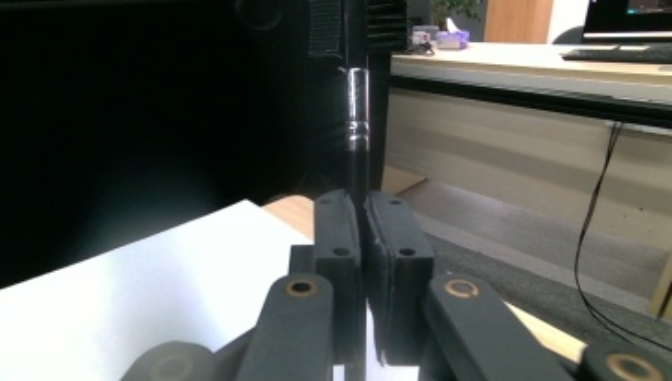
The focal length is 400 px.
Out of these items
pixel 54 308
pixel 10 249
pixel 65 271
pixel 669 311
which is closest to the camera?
pixel 54 308

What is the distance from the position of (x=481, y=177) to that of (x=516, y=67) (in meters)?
0.424

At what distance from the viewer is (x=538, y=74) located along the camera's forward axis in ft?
3.984

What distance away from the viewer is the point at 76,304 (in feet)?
1.445

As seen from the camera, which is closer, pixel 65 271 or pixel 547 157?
pixel 65 271

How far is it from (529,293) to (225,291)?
127.1cm

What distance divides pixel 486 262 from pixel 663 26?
0.977 metres

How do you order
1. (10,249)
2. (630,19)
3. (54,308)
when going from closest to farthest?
1. (54,308)
2. (10,249)
3. (630,19)

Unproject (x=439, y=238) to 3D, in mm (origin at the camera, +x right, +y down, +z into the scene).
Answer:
(446, 208, 1745)

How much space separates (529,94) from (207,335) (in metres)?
0.880

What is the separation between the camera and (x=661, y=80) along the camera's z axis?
1025mm

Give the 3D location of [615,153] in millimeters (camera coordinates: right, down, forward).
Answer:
(806, -106, 1177)

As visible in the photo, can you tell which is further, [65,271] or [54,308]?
[65,271]

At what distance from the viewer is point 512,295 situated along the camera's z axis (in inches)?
55.14

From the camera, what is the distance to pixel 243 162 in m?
1.124

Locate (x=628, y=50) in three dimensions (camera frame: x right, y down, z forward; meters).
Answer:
(0.932, -0.445, 1.310)

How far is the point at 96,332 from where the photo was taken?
1.311ft

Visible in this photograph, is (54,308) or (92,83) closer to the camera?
(54,308)

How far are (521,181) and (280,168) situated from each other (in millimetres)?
842

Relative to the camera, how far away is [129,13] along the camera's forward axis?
0.841 meters

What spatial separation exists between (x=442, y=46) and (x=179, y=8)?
1221 millimetres

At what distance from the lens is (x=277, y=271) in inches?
18.95

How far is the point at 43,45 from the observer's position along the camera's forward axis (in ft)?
2.501
